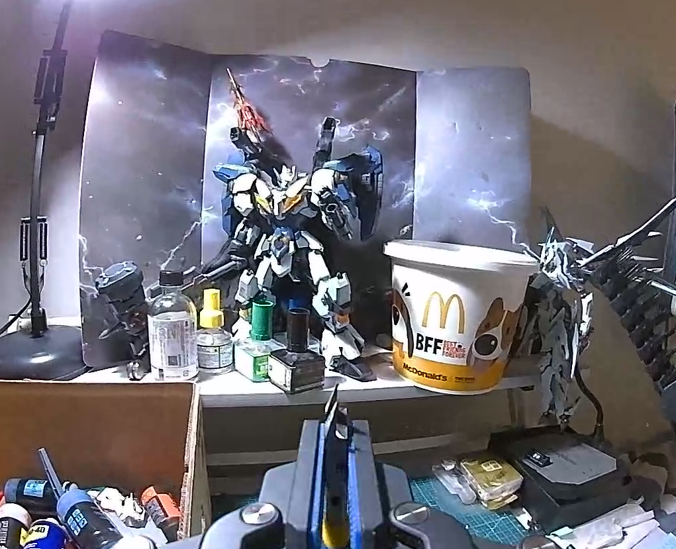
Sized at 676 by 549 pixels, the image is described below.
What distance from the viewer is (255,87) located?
48.9 cm

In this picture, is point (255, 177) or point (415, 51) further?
point (415, 51)

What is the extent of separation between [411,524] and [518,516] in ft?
1.413

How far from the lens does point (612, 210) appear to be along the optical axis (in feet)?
2.146

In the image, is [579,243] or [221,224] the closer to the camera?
[579,243]

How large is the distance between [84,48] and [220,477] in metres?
0.593

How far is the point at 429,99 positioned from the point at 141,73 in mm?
376

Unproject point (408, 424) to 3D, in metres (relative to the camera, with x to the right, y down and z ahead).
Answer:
(0.094, 0.198, 0.514)

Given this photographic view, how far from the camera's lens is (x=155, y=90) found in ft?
1.370

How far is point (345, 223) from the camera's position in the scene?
0.374 metres

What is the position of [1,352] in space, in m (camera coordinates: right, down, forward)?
(-0.373, 0.071, 0.334)

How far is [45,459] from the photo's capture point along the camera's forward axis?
277 millimetres

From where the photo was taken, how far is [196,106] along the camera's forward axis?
18.30 inches

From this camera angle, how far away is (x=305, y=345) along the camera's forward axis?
0.393 metres

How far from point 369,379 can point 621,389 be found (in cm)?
71.6

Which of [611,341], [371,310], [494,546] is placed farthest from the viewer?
[611,341]

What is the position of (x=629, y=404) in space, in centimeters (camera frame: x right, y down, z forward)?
(71.5, 28.8, 77.4)

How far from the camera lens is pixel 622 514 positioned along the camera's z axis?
344 mm

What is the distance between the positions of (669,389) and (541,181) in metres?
0.546

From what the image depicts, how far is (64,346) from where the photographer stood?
0.373m

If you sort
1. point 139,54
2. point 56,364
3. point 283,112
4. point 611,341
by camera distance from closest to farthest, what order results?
1. point 56,364
2. point 139,54
3. point 283,112
4. point 611,341

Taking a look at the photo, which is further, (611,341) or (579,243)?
(611,341)

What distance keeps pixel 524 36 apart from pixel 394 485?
741 mm
